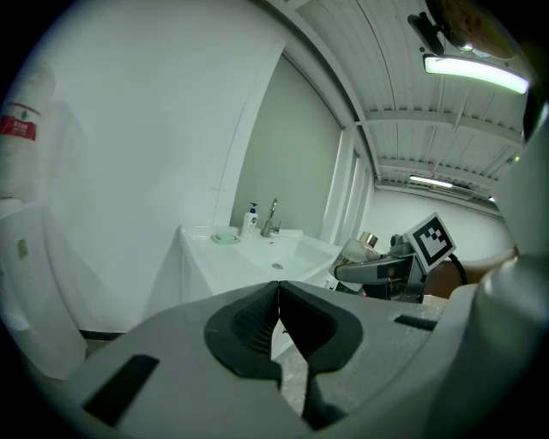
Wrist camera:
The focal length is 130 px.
Operator: Quick one: point <184, 175> or point <334, 226>, which is farther out from the camera?
Robot: point <334, 226>
Operator: At which pixel can you see a green soap dish, and how far away, in centimetres?
Robot: <226, 238>, 61.5 centimetres
Operator: Can you tell how far the counter at <218, 256> is from the camera, in centimetres? Leave out the unit.
Robot: 47.1
Operator: Estimate, in the real 3D scene, the distance from point <280, 291> to point <350, 215>. (Unit: centimetres) Leave out the unit.
Robot: 313.4
